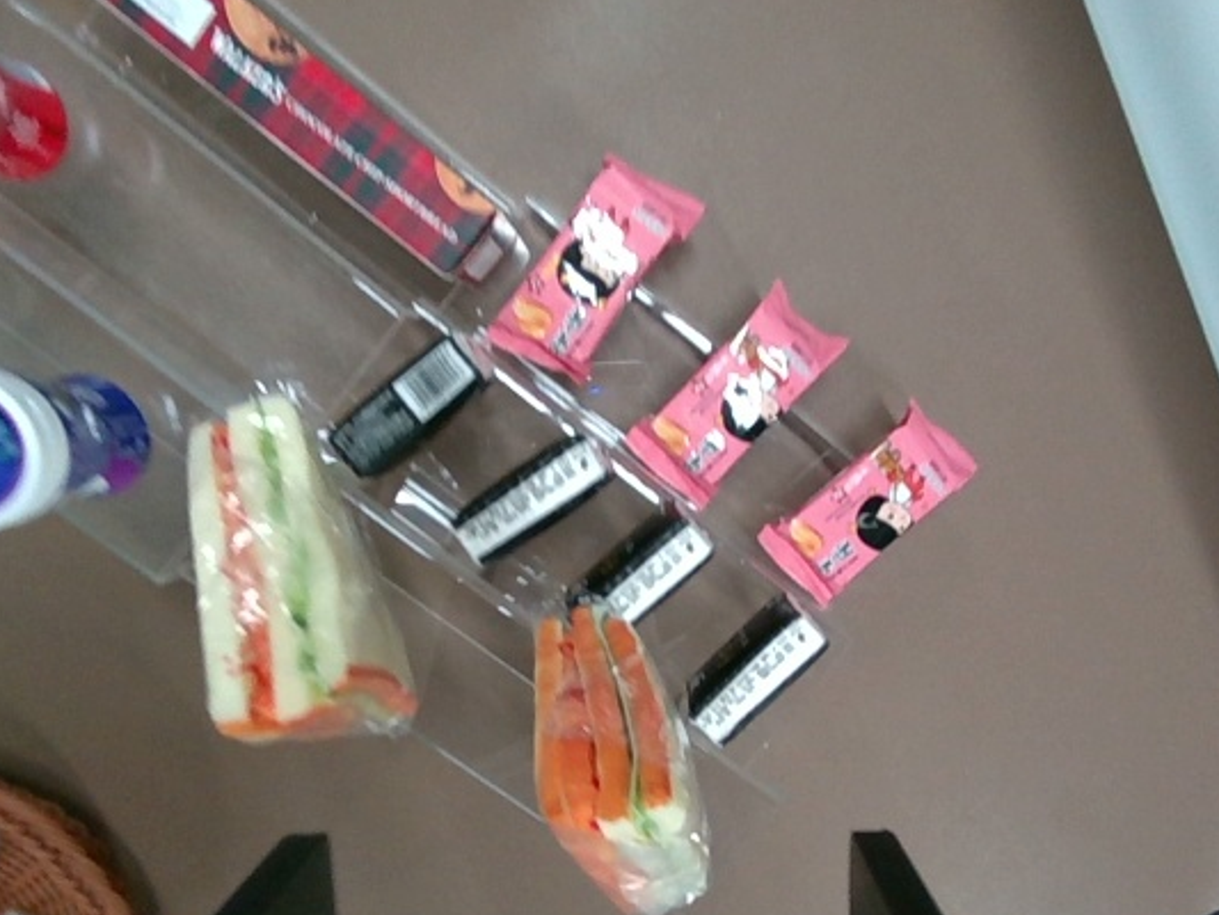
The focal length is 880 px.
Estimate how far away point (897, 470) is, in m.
0.483
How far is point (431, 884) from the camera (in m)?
0.572
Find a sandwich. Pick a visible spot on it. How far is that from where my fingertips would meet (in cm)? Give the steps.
Where the fingertips would meet: at (599, 841), depth ≈ 15.5 cm
Sandwich: at (303, 641), depth ≈ 29.8 cm
Ahead = object depth - fingertip depth = 29.8 - 15.5 = 14.3 cm
Right of the fingertips ≈ -10.9 cm
Down from the fingertips ≈ -1.8 cm
Straight-line distance = √(ahead² + right² + down²) = √(14.3² + (-10.9)² + (-1.8)²) = 18.1 cm
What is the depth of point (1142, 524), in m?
0.573
